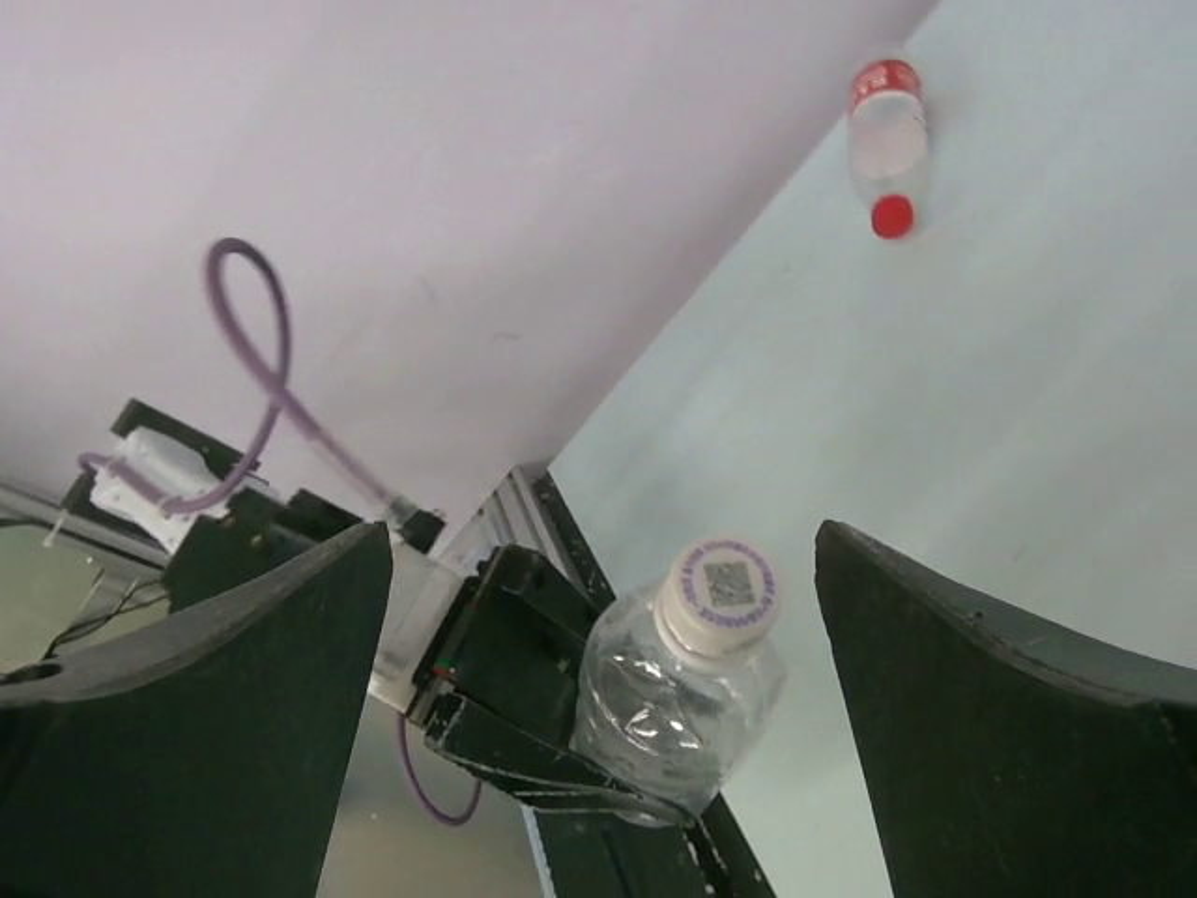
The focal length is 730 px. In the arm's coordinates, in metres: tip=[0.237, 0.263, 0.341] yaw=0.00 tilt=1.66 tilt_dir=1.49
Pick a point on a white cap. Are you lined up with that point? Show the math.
White cap: pixel (717, 607)
Spot straight below the gripper: (1122, 887)
Offset right in the picture ≈ -0.009 m
Offset up in the picture ≈ 0.013 m
Picture right, in the arm's axes = (cos(yaw), sin(yaw)) = (cos(0.00), sin(0.00)) = (1.000, 0.000)
Picture up, in the arm's axes = (-sin(yaw), cos(yaw)) = (0.000, 1.000)
Move = offset right × picture right + offset up × picture up = -0.009 × (1.000, 0.000) + 0.013 × (0.000, 1.000) = (-0.009, 0.013) m
New position = tip + move = (0.237, 0.263) + (-0.009, 0.013) = (0.228, 0.276) m
Length of the move = √((-0.009)² + 0.013²) = 0.016 m
Lined up (within 0.02 m)? 0.016 < 0.02, so yes
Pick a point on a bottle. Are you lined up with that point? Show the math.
Bottle: pixel (683, 674)
Spot straight below the gripper: (1122, 887)
Offset right in the picture ≈ -0.033 m
Offset up in the picture ≈ 0.009 m
Picture right, in the arm's axes = (cos(yaw), sin(yaw)) = (cos(0.00), sin(0.00)) = (1.000, 0.000)
Picture up, in the arm's axes = (-sin(yaw), cos(yaw)) = (0.000, 1.000)
Move = offset right × picture right + offset up × picture up = -0.033 × (1.000, 0.000) + 0.009 × (0.000, 1.000) = (-0.033, 0.009) m
New position = tip + move = (0.237, 0.263) + (-0.033, 0.009) = (0.204, 0.272) m
Length of the move = √((-0.033)² + 0.009²) = 0.034 m
Lined up (within 0.02 m)? 0.034 ≥ 0.02, so no
